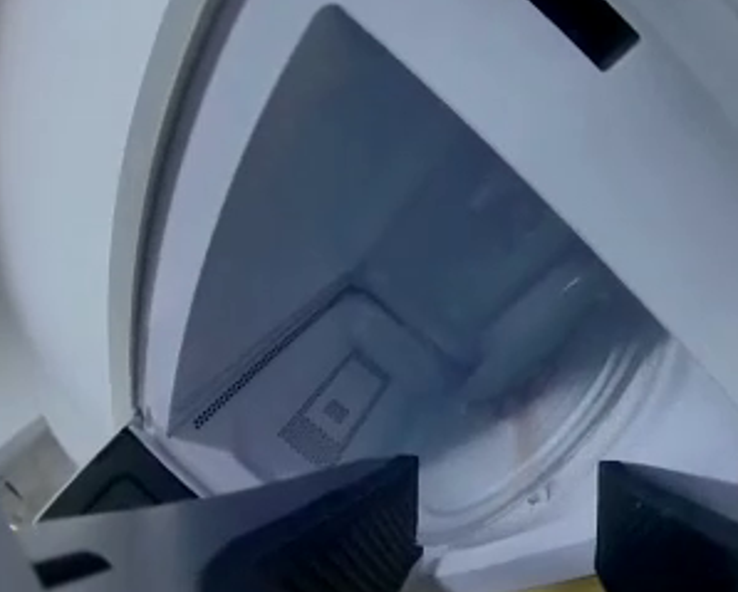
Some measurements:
Prompt: Could you estimate how far the surface at (179, 266) is from the camera?
[A] 29.9 cm [B] 7.0 cm [C] 14.4 cm [D] 3.4 cm
Response: C

Prompt: Depth to the surface at (238, 390), please.
[A] 73.0 cm [B] 20.9 cm [C] 48.1 cm [D] 31.7 cm
Response: D

Prompt: Between the surface at (580, 422) and the surface at (295, 172), which is at greater depth?
[A] the surface at (295, 172) [B] the surface at (580, 422)
Response: B

Prompt: How far is it from the surface at (689, 130) over to the surface at (580, 422)?
[A] 18.0 cm [B] 8.6 cm [C] 12.4 cm [D] 26.2 cm
Response: A

Prompt: Would the surface at (303, 137) be farther from the viewpoint than the surface at (689, 130)?
[A] No [B] Yes
Response: B

